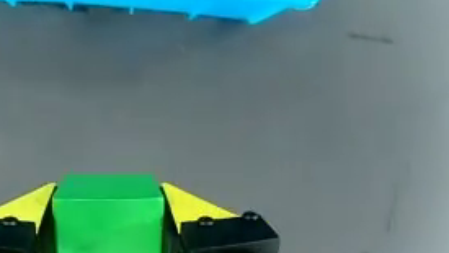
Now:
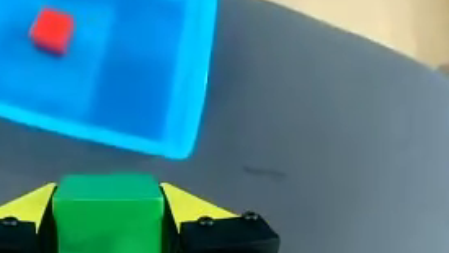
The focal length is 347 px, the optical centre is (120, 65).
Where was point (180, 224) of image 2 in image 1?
on the gripper
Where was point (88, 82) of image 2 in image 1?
out of view
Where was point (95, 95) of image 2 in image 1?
out of view
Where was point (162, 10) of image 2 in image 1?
out of view
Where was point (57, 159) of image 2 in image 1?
[95, 50]
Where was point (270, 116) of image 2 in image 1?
out of view
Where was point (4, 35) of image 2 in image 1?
out of view
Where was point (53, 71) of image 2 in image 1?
out of view
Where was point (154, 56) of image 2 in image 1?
out of view
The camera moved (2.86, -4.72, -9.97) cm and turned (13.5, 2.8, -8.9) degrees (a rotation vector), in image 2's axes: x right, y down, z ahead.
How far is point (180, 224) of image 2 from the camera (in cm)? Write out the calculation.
In image 1: it moves with the camera, so can't triangulate
Estimated depth ≈ 8.8 cm
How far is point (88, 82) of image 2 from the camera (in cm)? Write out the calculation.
In image 1: out of view, so can't triangulate
Estimated depth ≈ 31.1 cm
